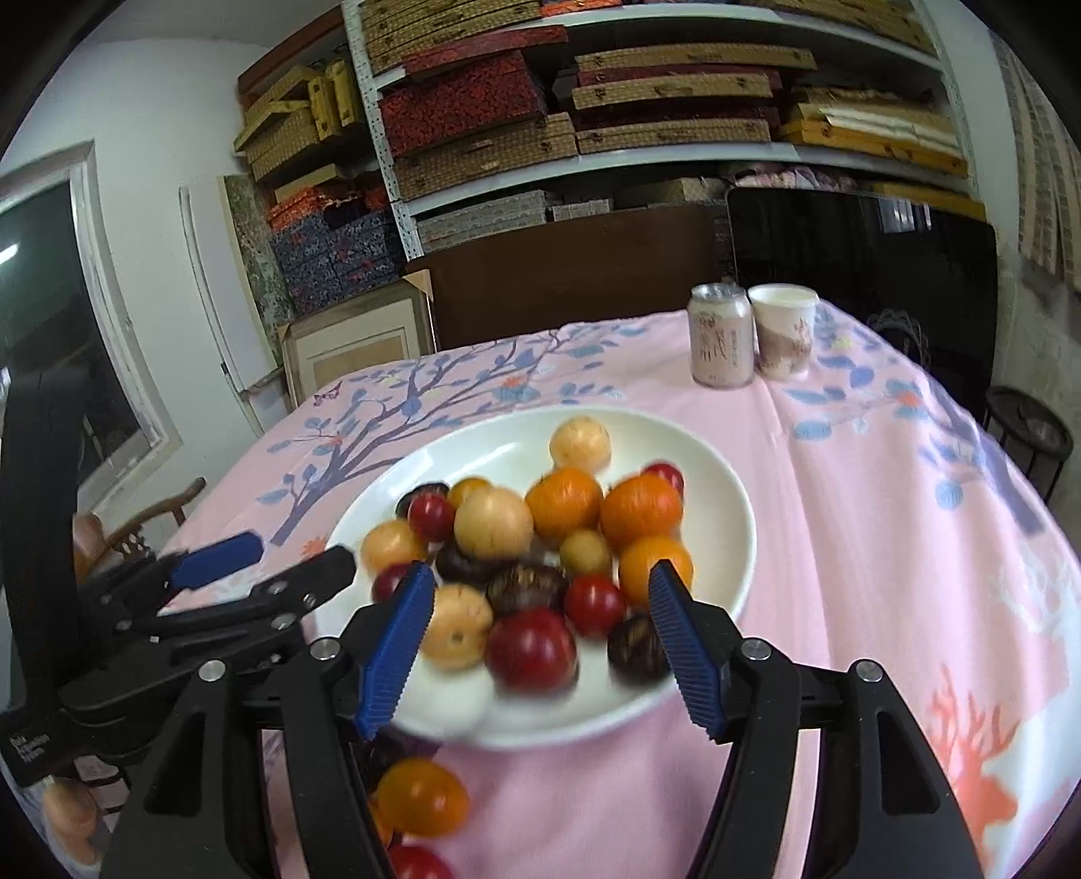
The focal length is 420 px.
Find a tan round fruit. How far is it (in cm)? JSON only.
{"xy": [580, 443], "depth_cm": 28.8}
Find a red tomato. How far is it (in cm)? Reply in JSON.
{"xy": [430, 517], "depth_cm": 23.2}
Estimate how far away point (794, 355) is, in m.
0.339
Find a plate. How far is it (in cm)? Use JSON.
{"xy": [505, 449], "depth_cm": 32.8}
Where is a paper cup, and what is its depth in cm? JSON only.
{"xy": [782, 306], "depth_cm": 31.4}
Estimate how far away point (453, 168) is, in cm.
92.8
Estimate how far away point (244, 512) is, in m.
0.367
